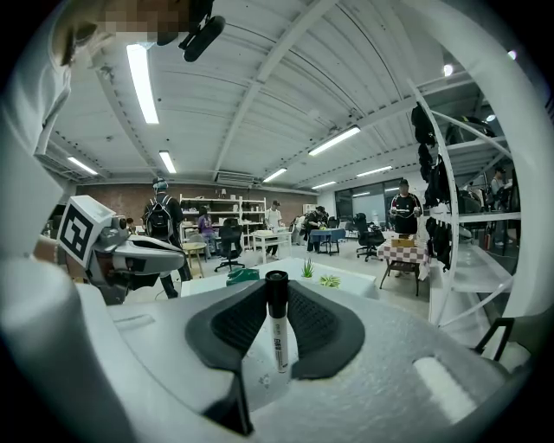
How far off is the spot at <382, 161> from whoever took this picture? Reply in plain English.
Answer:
Looks like 3.03 metres.
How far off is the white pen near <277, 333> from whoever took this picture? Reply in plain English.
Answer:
Looks like 0.10 metres.
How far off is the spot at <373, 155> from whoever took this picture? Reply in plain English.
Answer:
Looks like 3.09 metres.
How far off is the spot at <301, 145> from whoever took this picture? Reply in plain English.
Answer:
Looks like 2.91 metres.
